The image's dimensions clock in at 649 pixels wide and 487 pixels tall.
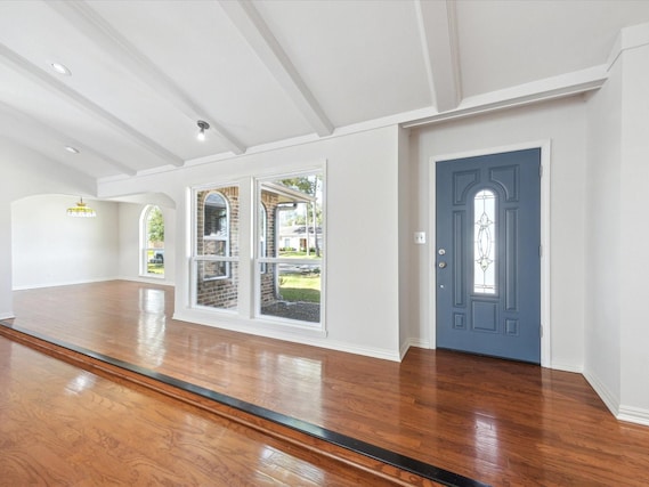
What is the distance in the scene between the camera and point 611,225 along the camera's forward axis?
2115 millimetres

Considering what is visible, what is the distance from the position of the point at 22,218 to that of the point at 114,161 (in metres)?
4.80

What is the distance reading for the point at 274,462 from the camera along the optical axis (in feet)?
5.31

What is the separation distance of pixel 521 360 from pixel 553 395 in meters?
0.60

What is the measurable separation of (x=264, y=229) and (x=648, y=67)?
361 centimetres

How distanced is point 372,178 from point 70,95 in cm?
339

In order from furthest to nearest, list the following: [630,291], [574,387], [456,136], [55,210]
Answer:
[55,210] → [456,136] → [574,387] → [630,291]

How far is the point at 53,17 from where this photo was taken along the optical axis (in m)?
2.28

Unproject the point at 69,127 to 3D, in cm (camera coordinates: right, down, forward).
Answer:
(-344, -157, 386)

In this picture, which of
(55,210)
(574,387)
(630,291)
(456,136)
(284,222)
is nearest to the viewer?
(630,291)

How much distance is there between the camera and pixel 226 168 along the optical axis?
3.97 meters

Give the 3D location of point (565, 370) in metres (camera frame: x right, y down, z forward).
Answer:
(2.18, 1.15, 2.68)

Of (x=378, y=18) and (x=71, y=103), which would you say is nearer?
(x=378, y=18)

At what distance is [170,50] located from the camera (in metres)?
2.45

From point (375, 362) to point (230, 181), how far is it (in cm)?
290

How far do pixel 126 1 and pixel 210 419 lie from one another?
3.04 m

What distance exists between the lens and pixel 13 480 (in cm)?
148

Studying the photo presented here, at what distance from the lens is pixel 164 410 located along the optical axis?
212 centimetres

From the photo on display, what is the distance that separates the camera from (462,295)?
311 cm

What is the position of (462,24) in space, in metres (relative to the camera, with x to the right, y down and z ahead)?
(0.94, -1.50, 2.01)

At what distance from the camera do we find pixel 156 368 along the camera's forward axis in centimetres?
267

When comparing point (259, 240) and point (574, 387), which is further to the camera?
point (259, 240)

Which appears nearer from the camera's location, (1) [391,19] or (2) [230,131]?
(1) [391,19]
